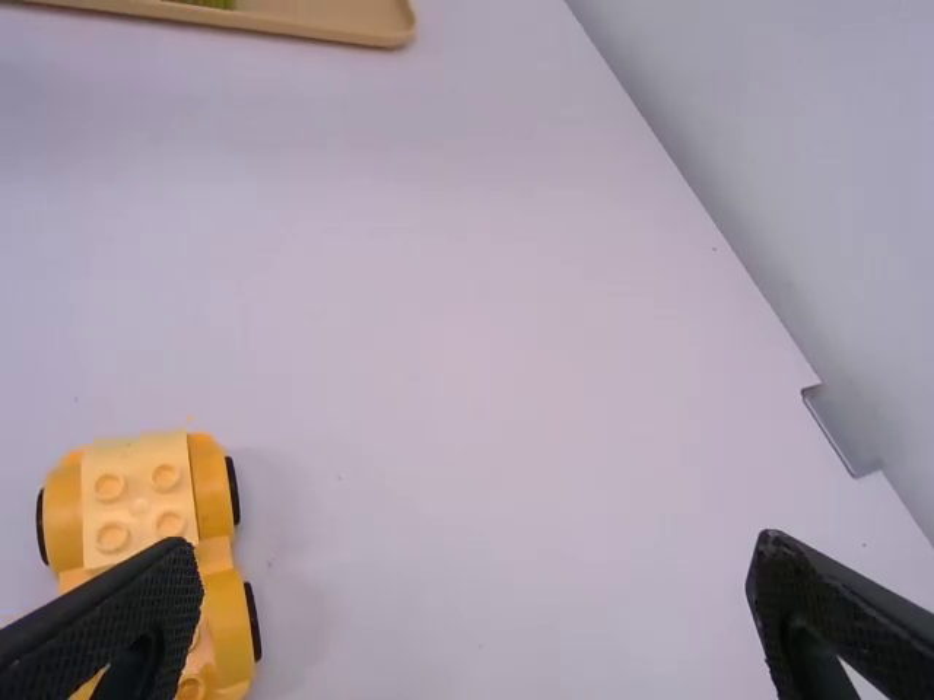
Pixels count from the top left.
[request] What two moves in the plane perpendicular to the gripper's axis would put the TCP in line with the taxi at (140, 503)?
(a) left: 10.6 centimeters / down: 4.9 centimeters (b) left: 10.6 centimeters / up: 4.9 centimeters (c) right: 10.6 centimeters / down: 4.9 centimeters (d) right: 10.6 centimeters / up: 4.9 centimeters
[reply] a
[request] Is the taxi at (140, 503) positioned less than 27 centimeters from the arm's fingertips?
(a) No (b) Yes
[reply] b
